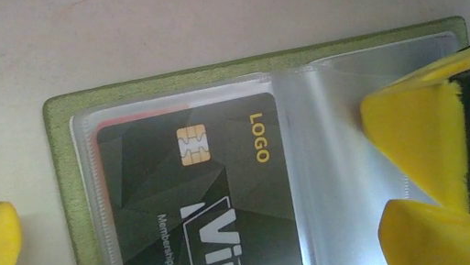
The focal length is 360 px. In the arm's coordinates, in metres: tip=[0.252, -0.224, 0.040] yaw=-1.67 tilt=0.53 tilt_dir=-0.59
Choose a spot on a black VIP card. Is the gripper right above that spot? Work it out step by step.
Black VIP card: at (197, 175)
Going straight down, the gripper lands at: (188, 206)
Gap right in the picture ≈ 0.003 m
Gap up in the picture ≈ 0.008 m
Picture right, in the arm's axes = (cos(yaw), sin(yaw)) = (cos(-1.67), sin(-1.67)) = (-0.099, -0.995)
Picture up, in the arm's axes = (-sin(yaw), cos(yaw)) = (0.995, -0.099)
Move = gap right · picture right + gap up · picture up = 0.003 · (-0.099, -0.995) + 0.008 · (0.995, -0.099) = (0.008, -0.004) m
Goal = tip + move = (0.252, -0.224) + (0.008, -0.004) = (0.260, -0.228) m
Distance to move = √(0.008² + (-0.004)²) = 0.009 m
Lined up (within 0.02 m)? 0.009 < 0.02, so yes
